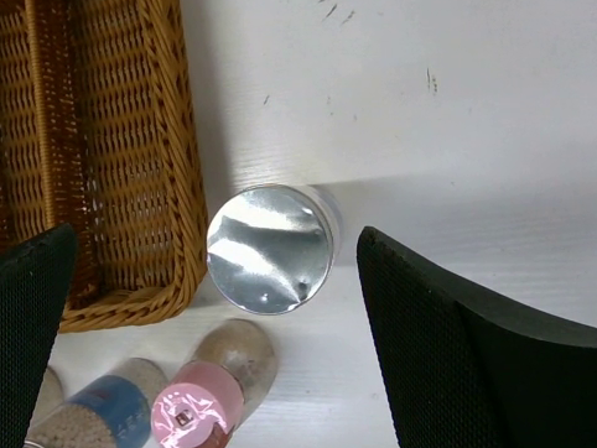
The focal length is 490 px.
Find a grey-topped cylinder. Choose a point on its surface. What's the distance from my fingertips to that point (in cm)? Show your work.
Where the fingertips would meet: at (214, 235), depth ≈ 14.9 cm
Grey-topped cylinder: at (274, 238), depth ≈ 21.3 cm
Forward = object depth - fingertip depth = 21.3 - 14.9 = 6.4 cm
Right of the fingertips ≈ 2.3 cm
Down from the fingertips ≈ 0.9 cm
Distance = √(forward² + right² + down²) = √(6.4² + 2.3² + 0.9²) = 6.9 cm
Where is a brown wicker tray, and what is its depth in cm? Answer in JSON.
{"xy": [15, 89], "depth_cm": 41.8}
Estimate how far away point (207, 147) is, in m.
0.380
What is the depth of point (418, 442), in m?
0.098
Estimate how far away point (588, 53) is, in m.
0.312
